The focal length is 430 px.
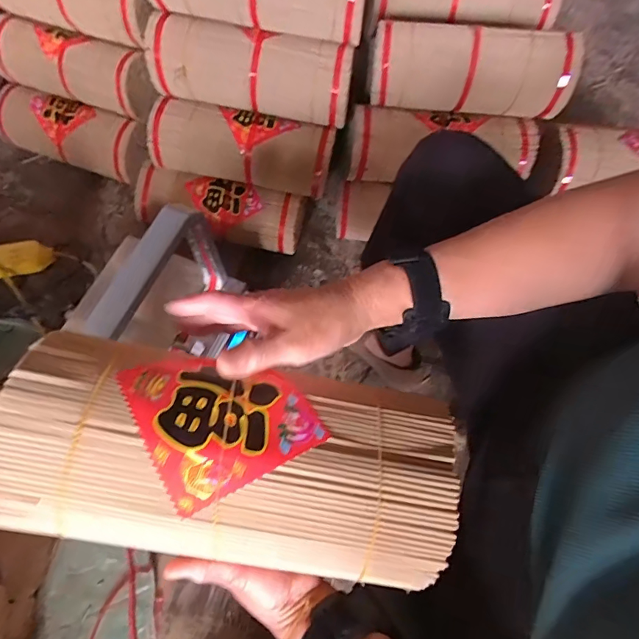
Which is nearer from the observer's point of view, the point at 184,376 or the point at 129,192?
the point at 184,376

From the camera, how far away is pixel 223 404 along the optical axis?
0.988 feet

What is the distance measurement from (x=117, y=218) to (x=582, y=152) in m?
0.900

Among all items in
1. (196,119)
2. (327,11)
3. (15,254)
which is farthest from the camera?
(15,254)

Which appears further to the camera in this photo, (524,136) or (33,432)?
(524,136)

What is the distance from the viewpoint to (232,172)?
818 mm

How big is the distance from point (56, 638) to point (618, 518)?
0.789 metres

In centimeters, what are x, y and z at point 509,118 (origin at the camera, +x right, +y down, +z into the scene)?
(33.9, -35.8, 81.9)

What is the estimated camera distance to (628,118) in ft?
3.923

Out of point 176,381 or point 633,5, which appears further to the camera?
point 633,5

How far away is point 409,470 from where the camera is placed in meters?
0.297

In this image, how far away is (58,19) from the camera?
80.8cm

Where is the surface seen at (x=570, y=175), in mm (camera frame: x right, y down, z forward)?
(433, -247, 791)

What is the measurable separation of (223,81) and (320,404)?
2.070ft

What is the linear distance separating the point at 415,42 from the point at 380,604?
754mm

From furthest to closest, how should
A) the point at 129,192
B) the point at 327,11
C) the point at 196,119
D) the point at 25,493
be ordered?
the point at 129,192, the point at 196,119, the point at 327,11, the point at 25,493

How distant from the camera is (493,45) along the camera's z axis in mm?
748

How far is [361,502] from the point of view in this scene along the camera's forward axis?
283 millimetres

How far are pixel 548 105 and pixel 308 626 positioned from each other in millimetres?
865

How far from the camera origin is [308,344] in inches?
11.80

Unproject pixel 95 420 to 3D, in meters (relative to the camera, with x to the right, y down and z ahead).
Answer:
(-0.150, 0.068, 0.275)

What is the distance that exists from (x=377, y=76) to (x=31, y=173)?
81.1 cm

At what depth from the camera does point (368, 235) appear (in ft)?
2.954
